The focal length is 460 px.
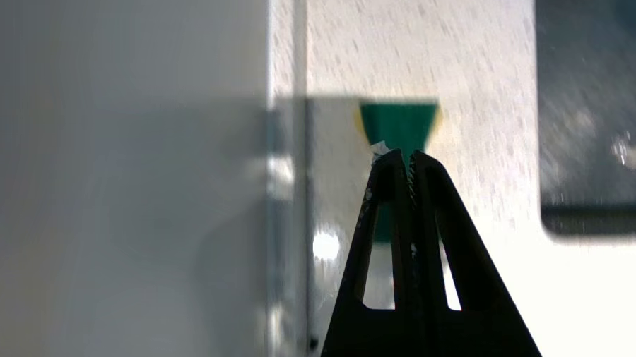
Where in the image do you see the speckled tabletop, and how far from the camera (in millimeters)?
(409, 13), 318 millimeters

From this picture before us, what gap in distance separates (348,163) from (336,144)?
1.5 cm

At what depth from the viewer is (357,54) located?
0.321 metres

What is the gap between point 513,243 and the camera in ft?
0.931

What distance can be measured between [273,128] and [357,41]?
9.7cm

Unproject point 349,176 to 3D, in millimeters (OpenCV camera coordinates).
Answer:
(22, -1, 309)

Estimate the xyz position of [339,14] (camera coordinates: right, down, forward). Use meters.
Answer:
(0.016, -0.115, 0.326)

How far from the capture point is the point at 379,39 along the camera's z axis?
31.9 cm

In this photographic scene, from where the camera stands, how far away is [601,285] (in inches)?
10.90

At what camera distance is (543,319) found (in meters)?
0.281

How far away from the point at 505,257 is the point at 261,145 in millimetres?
168

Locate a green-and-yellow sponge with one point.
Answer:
(398, 125)

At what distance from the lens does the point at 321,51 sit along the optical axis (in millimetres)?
325

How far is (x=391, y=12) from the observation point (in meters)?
0.321

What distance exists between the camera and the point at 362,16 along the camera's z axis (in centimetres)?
32.4

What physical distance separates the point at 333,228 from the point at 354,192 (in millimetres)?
27
